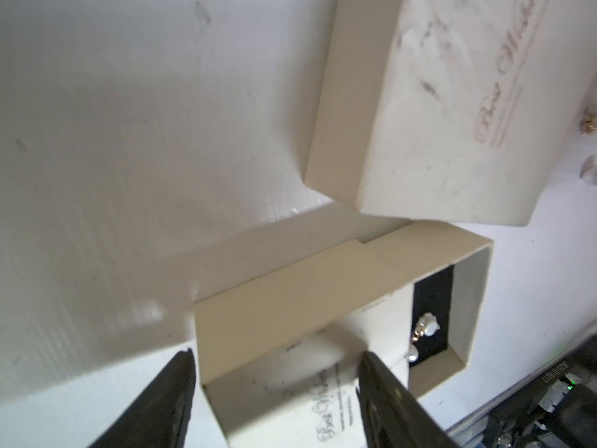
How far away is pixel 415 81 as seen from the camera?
6.7 centimetres

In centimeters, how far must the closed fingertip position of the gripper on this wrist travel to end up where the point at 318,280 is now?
3.4

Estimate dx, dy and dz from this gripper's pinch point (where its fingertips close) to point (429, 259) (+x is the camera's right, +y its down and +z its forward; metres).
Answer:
(0.062, -0.036, 0.012)

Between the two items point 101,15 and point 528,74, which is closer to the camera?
point 101,15

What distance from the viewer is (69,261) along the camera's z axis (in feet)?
0.24

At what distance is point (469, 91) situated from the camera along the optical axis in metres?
0.08

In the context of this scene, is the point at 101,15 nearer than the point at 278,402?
Yes

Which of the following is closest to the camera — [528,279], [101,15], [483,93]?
[101,15]

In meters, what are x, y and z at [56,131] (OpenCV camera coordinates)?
(-0.065, -0.023, 0.061)

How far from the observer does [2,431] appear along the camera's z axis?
0.260 ft

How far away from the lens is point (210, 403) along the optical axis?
0.07 meters

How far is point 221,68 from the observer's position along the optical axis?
73mm

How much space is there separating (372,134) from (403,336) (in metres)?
0.07

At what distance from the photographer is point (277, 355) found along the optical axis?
77 mm

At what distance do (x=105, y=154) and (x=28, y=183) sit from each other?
0.02m

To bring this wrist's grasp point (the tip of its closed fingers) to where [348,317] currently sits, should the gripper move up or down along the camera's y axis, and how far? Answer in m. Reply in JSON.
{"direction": "up", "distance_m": 0.021}

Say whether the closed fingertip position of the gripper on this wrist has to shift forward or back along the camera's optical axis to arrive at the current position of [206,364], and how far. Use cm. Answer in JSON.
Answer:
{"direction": "back", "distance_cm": 2.2}

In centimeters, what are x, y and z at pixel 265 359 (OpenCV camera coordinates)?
(-1.0, 3.9, 7.6)

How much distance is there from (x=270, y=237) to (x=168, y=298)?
0.146ft

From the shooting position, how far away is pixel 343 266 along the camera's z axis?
104 millimetres

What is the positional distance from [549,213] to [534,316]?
0.11 meters

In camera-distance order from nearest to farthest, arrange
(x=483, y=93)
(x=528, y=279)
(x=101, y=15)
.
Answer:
(x=101, y=15), (x=483, y=93), (x=528, y=279)

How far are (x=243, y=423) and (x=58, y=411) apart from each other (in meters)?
0.07

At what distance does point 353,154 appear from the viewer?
0.07 metres

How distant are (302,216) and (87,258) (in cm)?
7.6

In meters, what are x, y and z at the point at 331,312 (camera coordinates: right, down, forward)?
(0.011, 0.028, 0.085)
